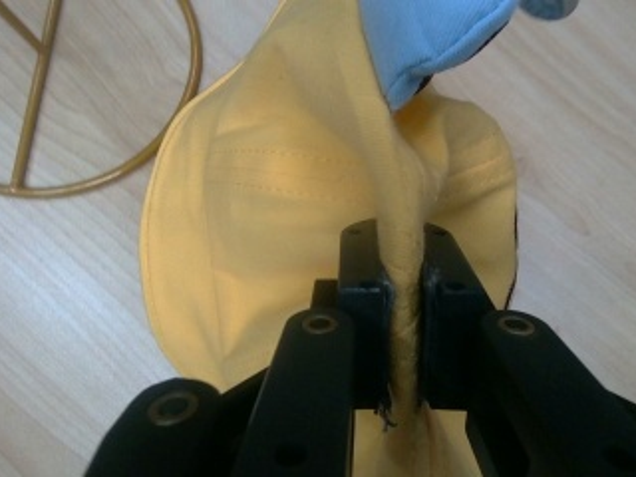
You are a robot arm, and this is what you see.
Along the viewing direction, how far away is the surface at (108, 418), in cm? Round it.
22 cm
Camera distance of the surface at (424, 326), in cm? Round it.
8 cm
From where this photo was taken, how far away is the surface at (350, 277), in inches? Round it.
3 in
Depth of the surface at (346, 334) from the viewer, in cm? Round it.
7 cm
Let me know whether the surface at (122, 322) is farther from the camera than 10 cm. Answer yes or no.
yes
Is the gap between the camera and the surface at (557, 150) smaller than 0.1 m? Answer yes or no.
no
